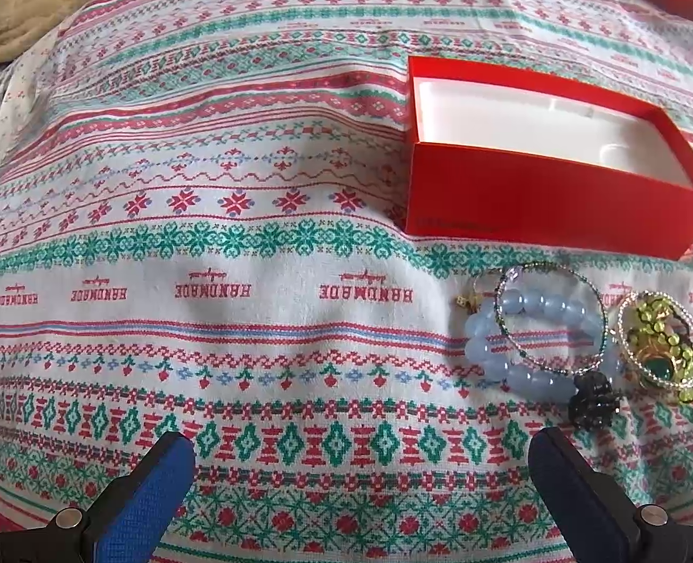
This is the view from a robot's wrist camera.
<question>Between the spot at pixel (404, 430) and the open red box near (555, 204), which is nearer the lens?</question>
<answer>The spot at pixel (404, 430), by the look of it.</answer>
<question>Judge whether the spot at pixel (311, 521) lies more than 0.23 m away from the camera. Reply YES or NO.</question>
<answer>NO</answer>
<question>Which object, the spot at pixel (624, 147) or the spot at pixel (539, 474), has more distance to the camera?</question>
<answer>The spot at pixel (624, 147).</answer>
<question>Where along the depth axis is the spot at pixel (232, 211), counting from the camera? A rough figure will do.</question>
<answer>Roughly 0.19 m.</answer>
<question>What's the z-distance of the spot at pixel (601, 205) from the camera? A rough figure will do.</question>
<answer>I'd estimate 0.16 m.</answer>
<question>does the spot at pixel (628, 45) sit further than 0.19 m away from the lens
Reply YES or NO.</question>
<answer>YES</answer>
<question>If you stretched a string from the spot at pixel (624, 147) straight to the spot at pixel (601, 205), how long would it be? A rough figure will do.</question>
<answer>Straight line: 0.07 m.</answer>
